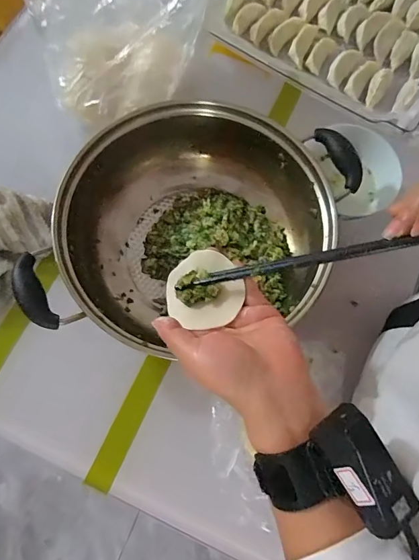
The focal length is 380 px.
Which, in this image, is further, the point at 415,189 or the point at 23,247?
the point at 23,247

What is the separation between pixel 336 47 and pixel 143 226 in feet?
1.32

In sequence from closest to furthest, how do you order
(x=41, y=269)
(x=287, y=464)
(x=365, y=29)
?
1. (x=287, y=464)
2. (x=41, y=269)
3. (x=365, y=29)

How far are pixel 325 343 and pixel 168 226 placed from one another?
0.24m

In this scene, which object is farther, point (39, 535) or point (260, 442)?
point (39, 535)

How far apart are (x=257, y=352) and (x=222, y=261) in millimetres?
94

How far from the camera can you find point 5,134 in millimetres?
596

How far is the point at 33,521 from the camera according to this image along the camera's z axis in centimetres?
97.8

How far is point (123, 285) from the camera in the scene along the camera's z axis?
464 mm

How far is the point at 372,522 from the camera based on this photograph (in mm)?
214

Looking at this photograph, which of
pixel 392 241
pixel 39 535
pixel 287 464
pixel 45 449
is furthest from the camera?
pixel 39 535

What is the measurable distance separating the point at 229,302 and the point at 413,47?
532 millimetres

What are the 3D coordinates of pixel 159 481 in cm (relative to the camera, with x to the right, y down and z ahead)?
(-5.5, 22.3, 41.3)

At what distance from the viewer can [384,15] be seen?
0.58 metres

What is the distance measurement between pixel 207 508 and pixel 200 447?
0.06 m

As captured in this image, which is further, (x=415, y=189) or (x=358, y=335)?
(x=358, y=335)

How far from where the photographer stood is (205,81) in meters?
0.60

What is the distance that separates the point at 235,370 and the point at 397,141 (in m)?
0.39

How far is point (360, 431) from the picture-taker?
0.698 feet

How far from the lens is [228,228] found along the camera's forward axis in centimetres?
45.2

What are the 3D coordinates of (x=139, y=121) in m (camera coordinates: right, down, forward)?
(-0.080, -0.181, 0.435)

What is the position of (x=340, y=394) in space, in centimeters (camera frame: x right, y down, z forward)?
(14.5, 12.6, 41.7)

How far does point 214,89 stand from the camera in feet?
1.99
